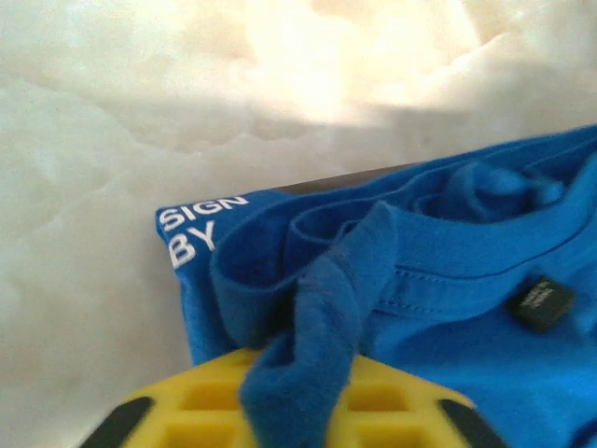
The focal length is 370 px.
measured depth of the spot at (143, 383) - 4 inches
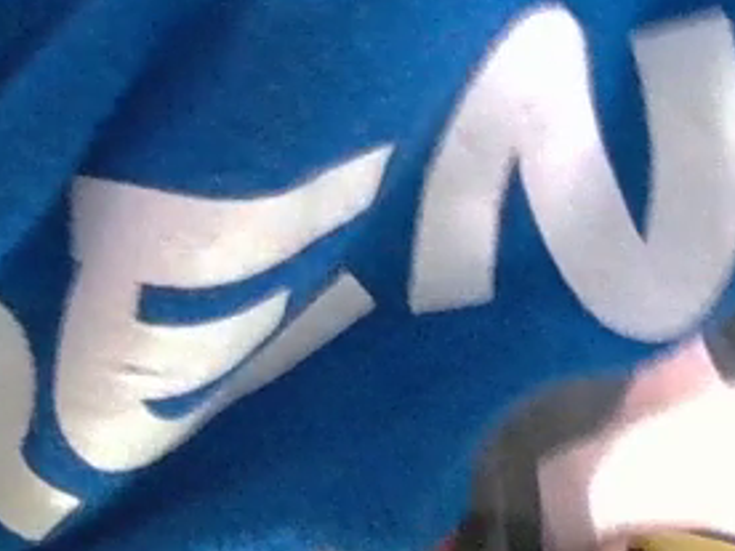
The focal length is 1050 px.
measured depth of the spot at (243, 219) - 3 inches
